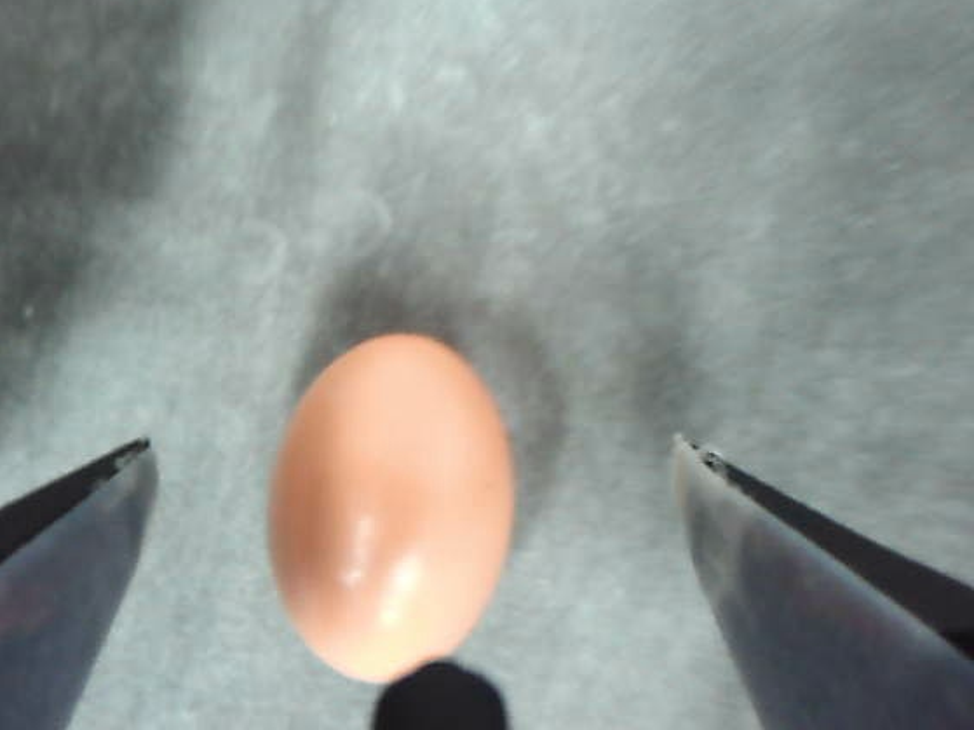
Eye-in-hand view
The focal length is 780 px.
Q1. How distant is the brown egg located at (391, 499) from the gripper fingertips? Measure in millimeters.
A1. 10 millimeters.

